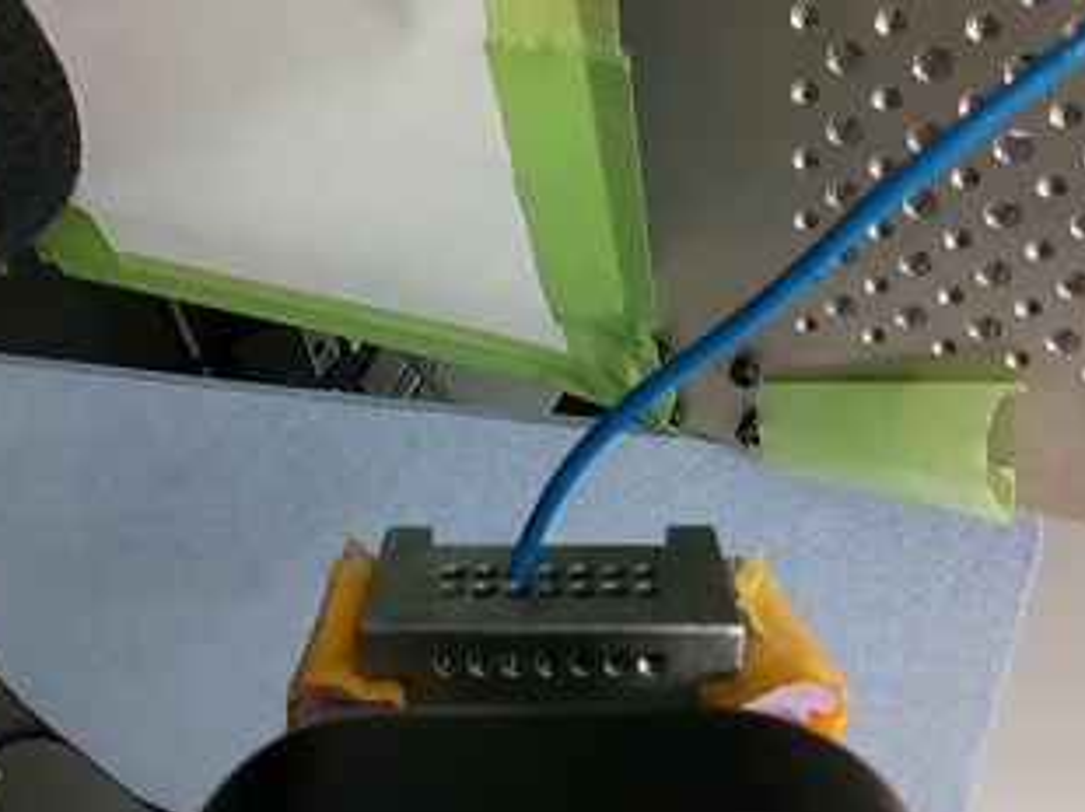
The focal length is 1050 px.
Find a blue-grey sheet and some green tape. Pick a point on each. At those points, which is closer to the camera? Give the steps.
Blue-grey sheet: pixel (110, 509), depth ≈ 54.6 cm
Green tape: pixel (883, 435), depth ≈ 33.5 cm
Depths: 33.5 < 54.6
Closer: green tape
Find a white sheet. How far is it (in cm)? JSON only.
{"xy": [295, 152], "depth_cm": 37.8}
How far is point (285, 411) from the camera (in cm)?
44.8
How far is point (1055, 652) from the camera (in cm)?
41.0
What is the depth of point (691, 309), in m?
0.35
